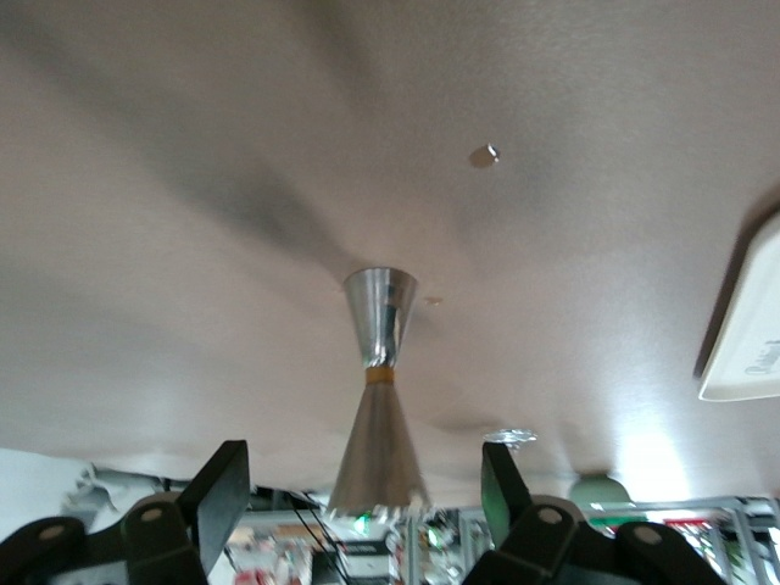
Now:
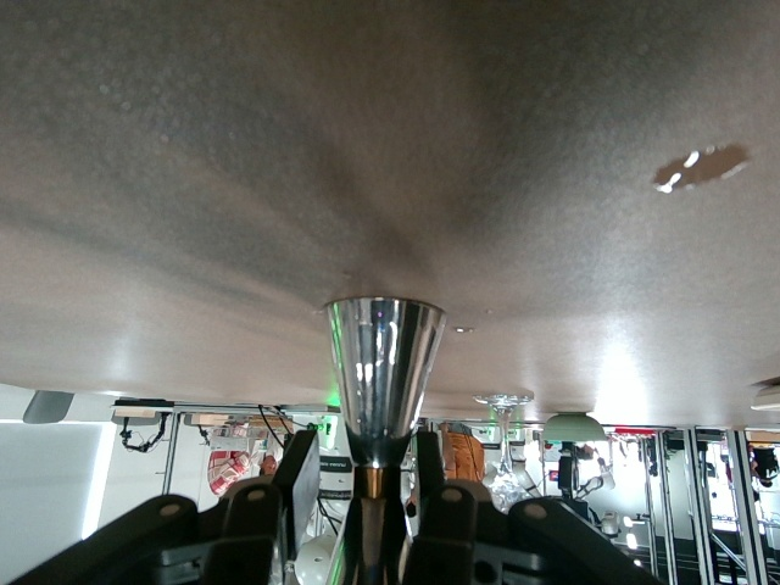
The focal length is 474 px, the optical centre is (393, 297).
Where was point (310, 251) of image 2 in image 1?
[335, 228]
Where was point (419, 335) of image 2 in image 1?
[401, 292]
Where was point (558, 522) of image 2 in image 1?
on the gripper
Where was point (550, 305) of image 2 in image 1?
[476, 267]
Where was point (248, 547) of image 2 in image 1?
on the gripper
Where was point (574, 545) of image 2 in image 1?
on the gripper
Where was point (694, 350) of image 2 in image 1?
[603, 318]
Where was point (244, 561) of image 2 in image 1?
on the gripper
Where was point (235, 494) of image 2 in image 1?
on the gripper
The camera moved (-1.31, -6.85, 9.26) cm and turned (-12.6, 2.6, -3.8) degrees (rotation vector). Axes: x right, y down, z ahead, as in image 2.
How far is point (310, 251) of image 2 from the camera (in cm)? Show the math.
Match in image 1: (335, 228)
Lens distortion: small
Corrected for the turn = (335, 228) rotated by (12.6, -2.6, 3.8) degrees = (317, 111)
Parallax in y = 111 - 251 = -140 px
Pixels from centre = 111 - 297 = -186 px
Depth = (focal length * move down - pixels from centre * move ahead) / parallax = (474 * (-6.85) - (-186) * 9.26) / (-140) = (-3246.9 - (-1722.36)) / (-140) = -1524.54 / (-140) = 10.9 cm
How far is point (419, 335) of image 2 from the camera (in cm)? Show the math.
Match in image 1: (401, 292)
Lens distortion: small
Corrected for the turn = (401, 292) rotated by (12.6, -2.6, 3.8) degrees = (383, 186)
Parallax in y = 186 - 335 = -149 px
Pixels from centre = 186 - 297 = -111 px
Depth = (focal length * move down - pixels from centre * move ahead) / parallax = (474 * (-6.85) - (-111) * 9.26) / (-149) = (-3246.9 - (-1027.86)) / (-149) = -2219.04 / (-149) = 14.9 cm
